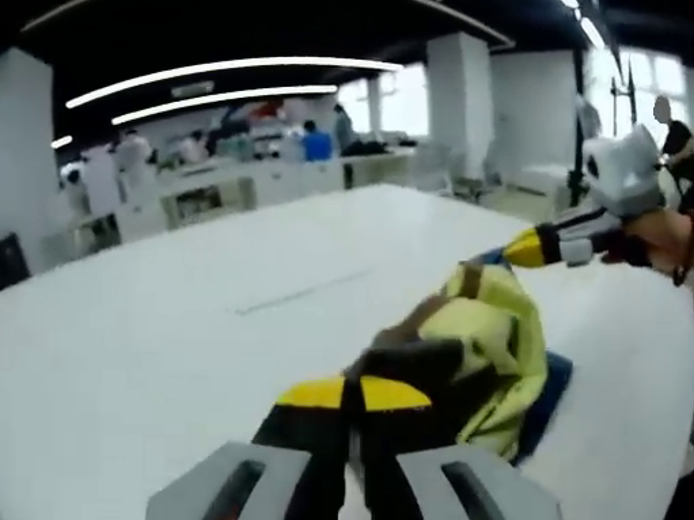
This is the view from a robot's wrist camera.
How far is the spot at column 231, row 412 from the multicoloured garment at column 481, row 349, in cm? approximately 24.1 cm
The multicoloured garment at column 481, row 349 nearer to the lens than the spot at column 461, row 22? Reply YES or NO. YES
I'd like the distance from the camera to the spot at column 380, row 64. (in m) approximately 4.775 m
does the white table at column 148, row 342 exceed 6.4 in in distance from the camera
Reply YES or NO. YES
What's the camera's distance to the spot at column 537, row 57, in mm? approximately 3011 mm
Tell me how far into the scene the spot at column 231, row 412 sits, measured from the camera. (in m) approximately 0.248 m
